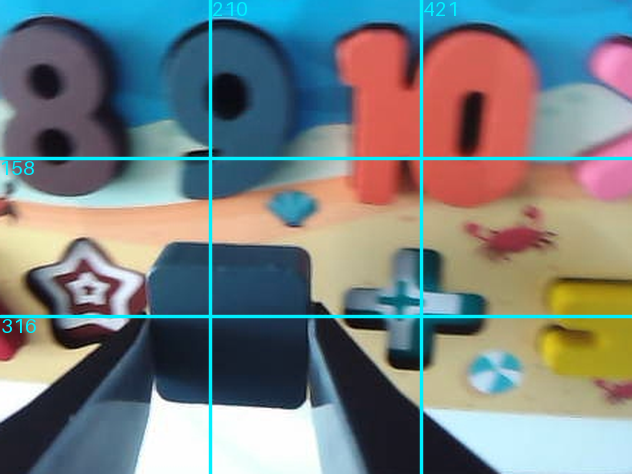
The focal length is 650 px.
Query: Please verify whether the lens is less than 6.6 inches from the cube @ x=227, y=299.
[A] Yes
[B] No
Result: A
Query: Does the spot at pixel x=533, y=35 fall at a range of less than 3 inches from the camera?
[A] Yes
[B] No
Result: B
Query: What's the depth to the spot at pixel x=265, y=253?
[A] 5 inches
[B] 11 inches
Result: A
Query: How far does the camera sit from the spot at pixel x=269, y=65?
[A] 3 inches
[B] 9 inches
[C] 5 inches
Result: C
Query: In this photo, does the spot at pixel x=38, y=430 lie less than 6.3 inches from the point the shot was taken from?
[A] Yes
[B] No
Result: A
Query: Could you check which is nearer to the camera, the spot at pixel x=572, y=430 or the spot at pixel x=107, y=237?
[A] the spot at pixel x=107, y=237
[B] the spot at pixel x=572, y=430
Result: A
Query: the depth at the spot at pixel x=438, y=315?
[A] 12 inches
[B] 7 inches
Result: B
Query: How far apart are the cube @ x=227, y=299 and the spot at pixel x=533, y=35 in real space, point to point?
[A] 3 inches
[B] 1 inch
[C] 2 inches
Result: A
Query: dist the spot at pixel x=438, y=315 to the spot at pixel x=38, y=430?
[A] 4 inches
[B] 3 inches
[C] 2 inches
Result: A
